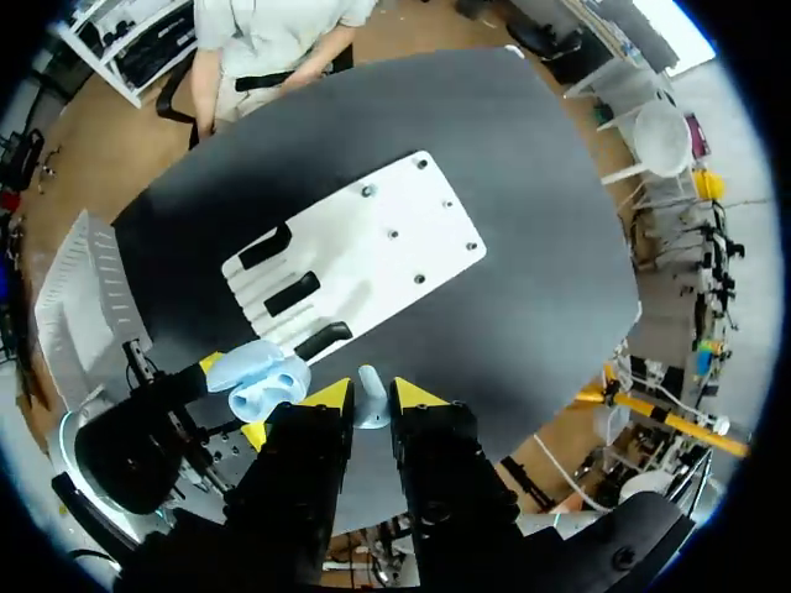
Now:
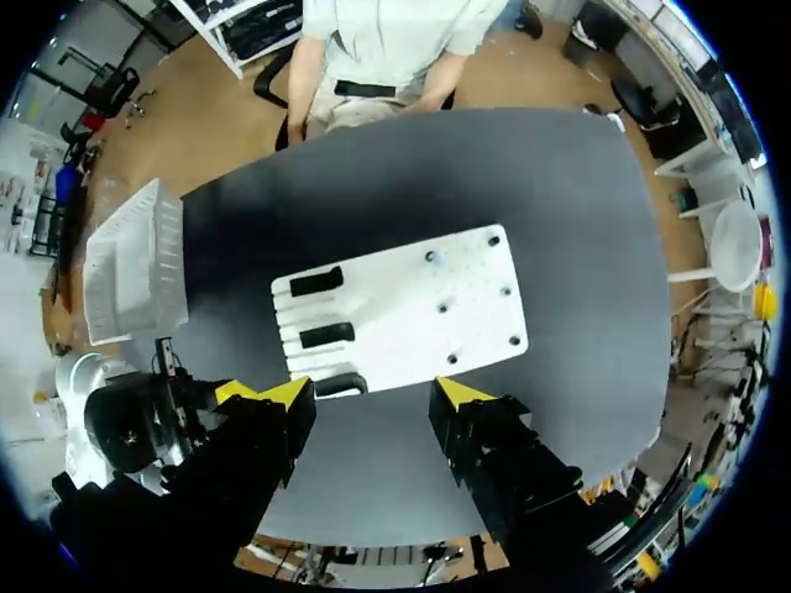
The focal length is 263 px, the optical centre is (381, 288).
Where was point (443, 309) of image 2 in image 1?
[394, 235]
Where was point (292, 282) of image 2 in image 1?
[241, 256]
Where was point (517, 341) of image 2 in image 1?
[474, 246]
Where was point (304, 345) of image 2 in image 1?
[273, 314]
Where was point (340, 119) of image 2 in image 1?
[245, 111]
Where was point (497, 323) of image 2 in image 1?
[449, 233]
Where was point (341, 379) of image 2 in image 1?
[321, 335]
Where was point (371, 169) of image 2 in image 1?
[290, 135]
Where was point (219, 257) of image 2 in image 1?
[164, 266]
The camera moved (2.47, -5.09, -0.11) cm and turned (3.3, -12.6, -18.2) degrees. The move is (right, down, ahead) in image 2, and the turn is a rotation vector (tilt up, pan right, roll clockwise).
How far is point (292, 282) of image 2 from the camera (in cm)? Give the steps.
Same point in image 1: (241, 256)
Lens distortion: too large to triangulate
Depth ≈ 28.8 cm
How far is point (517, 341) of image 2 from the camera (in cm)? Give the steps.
Same point in image 1: (474, 246)
Lens distortion: too large to triangulate
Depth ≈ 28.0 cm
